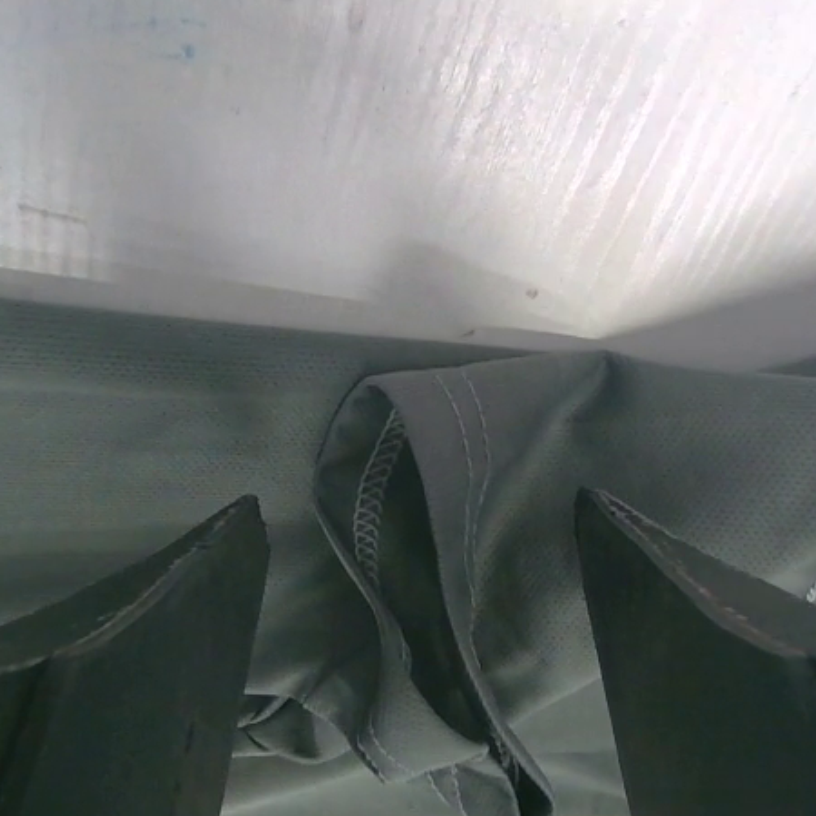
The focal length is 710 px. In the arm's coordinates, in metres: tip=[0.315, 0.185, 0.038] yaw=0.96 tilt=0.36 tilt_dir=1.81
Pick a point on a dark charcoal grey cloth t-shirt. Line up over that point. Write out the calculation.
Dark charcoal grey cloth t-shirt: pixel (35, 446)
Spot straight below the gripper: (404, 469)
Error right in the picture ≈ -0.078 m
Error up in the picture ≈ 0.008 m
Picture right, in the arm's axes = (cos(yaw), sin(yaw)) = (cos(0.96), sin(0.96)) = (0.574, 0.819)
Picture up, in the arm's axes = (-sin(yaw), cos(yaw)) = (-0.819, 0.574)
Move = error right · picture right + error up · picture up = -0.078 · (0.574, 0.819) + 0.008 · (-0.819, 0.574) = (-0.051, -0.059) m
Target = tip + move = (0.315, 0.185) + (-0.051, -0.059) = (0.264, 0.126) m
Distance to move = √((-0.051)² + (-0.059)²) = 0.078 m
Lined up to begin with (within 0.02 m)? 0.078 ≥ 0.02, so no
